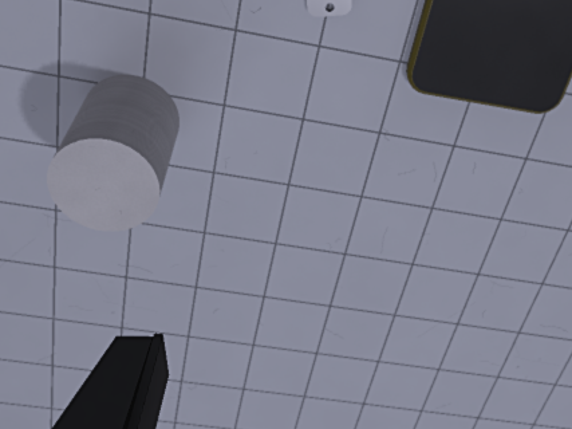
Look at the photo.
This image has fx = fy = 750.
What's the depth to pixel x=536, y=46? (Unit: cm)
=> 32.9 cm
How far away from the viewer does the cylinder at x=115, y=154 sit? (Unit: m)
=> 0.305 m
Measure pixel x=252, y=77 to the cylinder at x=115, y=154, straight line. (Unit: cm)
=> 8.0 cm
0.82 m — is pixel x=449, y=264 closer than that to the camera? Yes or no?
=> yes
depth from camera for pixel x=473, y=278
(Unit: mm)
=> 418 mm
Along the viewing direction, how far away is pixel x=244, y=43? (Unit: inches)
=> 13.4 in
